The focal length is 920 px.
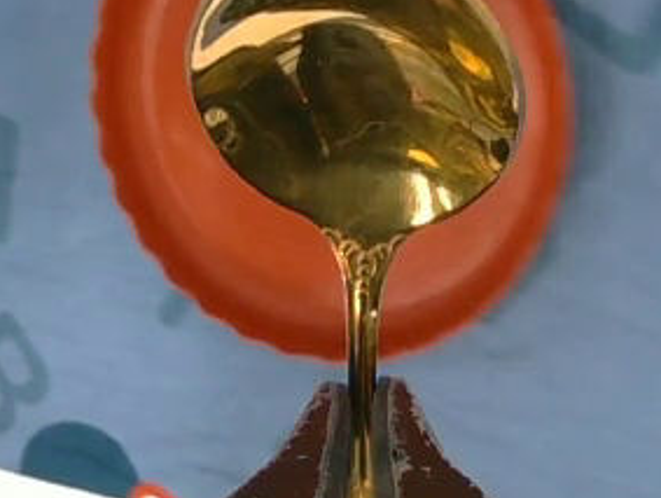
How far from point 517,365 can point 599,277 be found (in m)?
0.044

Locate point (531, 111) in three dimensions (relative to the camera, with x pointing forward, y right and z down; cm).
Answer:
(28.6, 6.3, -4.3)

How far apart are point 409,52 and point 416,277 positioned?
0.617ft

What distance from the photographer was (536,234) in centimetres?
28.8

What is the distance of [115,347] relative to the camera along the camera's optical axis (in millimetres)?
392

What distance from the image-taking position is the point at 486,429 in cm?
33.1

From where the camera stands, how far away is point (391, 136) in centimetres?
14.2

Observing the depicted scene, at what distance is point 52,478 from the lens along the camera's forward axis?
1.403 feet

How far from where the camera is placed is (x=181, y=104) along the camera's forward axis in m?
0.345

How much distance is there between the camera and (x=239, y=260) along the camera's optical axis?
1.154ft

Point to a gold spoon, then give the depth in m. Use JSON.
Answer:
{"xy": [356, 87], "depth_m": 0.142}

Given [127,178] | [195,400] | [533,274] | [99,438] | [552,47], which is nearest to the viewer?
[552,47]

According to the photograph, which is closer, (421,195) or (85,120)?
(421,195)

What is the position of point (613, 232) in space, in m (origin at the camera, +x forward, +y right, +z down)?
(0.293, 0.092, -0.005)

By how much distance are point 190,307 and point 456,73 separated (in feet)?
0.808

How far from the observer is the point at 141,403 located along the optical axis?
0.394 meters

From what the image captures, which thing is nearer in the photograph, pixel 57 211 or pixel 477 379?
pixel 477 379

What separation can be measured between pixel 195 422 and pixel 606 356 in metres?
0.174
